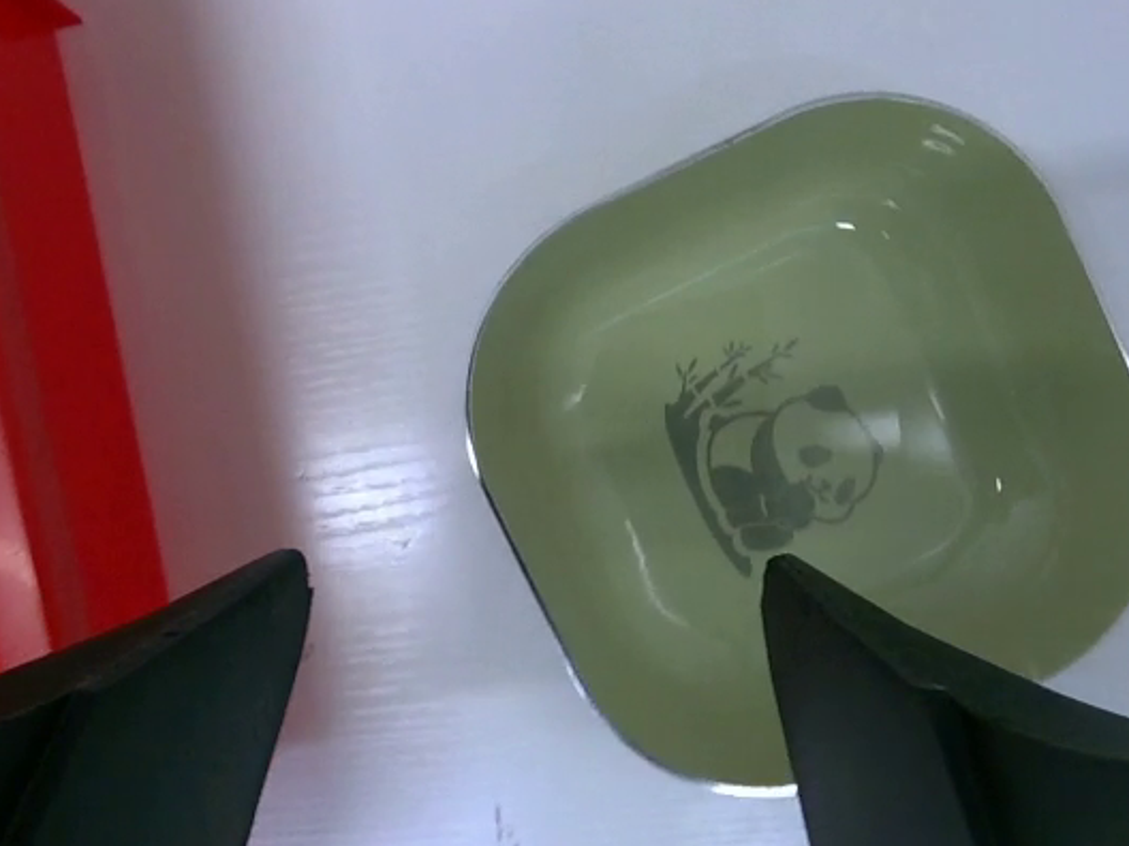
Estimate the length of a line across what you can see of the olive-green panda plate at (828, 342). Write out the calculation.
Real size ~ 16.3 cm
Opposite edges: (526, 573), (1102, 310)
Size in the image = sqrt((1102 - 526)**2 + (573 - 310)**2) = 633 px
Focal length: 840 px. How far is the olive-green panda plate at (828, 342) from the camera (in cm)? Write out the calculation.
Depth = focal length * real size / size in the image = 840 * 16.3 / 633 = 21.6 cm
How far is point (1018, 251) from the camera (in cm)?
21.7
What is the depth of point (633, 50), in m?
0.21
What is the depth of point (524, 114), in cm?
21.6
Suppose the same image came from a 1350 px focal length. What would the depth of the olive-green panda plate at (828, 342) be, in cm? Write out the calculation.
Depth = focal length * real size / size in the image = 1350 * 16.3 / 633 = 34.8 cm
